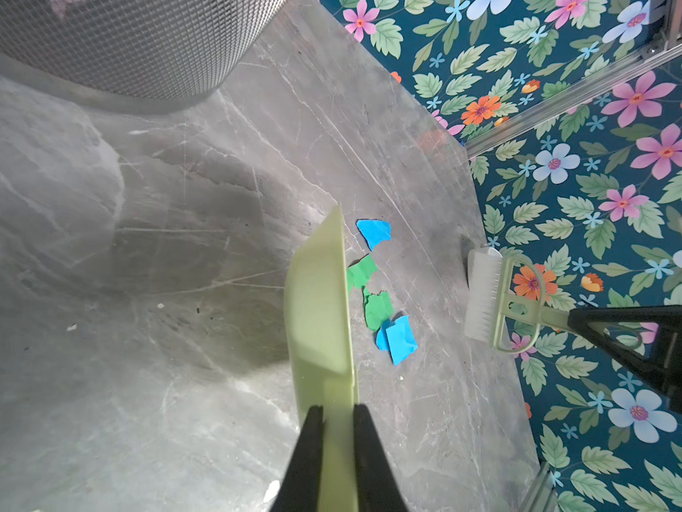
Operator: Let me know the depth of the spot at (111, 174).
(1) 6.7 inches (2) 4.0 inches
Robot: 1
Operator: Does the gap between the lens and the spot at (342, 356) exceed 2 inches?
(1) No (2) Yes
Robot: 2
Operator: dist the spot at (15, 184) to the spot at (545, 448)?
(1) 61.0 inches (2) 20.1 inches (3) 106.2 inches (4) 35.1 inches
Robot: 4
